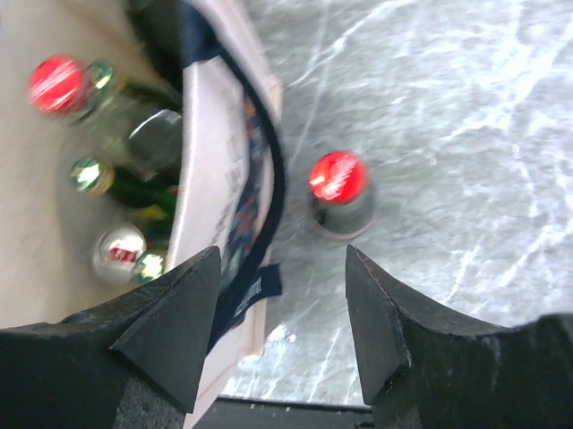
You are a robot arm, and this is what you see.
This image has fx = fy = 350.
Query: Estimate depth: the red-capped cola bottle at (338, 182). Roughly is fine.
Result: approx. 176 mm
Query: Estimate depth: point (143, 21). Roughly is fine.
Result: approx. 218 mm
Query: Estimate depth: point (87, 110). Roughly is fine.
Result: approx. 168 mm
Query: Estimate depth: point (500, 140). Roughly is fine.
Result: approx. 399 mm
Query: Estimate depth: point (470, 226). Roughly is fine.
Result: approx. 395 mm
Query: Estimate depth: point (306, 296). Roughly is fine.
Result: approx. 416 mm
